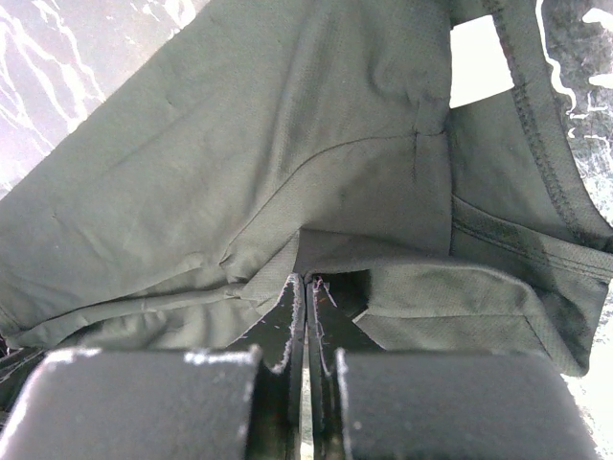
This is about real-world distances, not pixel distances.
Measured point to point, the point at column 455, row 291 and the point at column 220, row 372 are 18 centimetres apart.
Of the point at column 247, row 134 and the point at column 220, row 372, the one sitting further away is the point at column 247, row 134.
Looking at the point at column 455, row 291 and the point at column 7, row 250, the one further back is the point at column 7, row 250.
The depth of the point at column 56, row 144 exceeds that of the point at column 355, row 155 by 9 centimetres.
